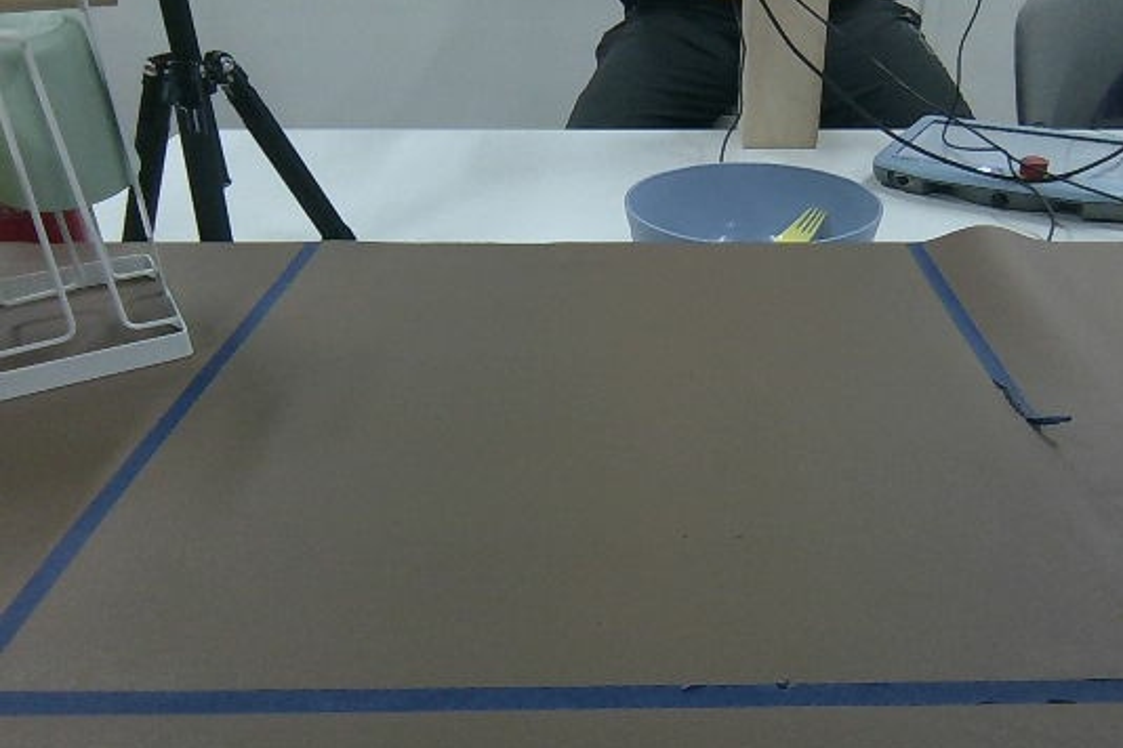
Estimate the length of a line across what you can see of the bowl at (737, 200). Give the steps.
Physical size: about 19.7 cm
Edge pixels: (625, 200), (880, 203)
Size in pixels = sqrt((880 - 625)^2 + (203 - 200)^2) = 255 px
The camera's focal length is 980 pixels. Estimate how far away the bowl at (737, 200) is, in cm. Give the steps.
Depth = focal length * physical size / size in pixels = 980 * 19.7 / 255 = 75.7 cm
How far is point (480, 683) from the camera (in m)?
0.318
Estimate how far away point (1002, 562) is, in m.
0.374
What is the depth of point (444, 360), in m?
0.509
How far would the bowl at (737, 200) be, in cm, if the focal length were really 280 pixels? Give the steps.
Depth = focal length * physical size / size in pixels = 280 * 19.7 / 255 = 21.6 cm
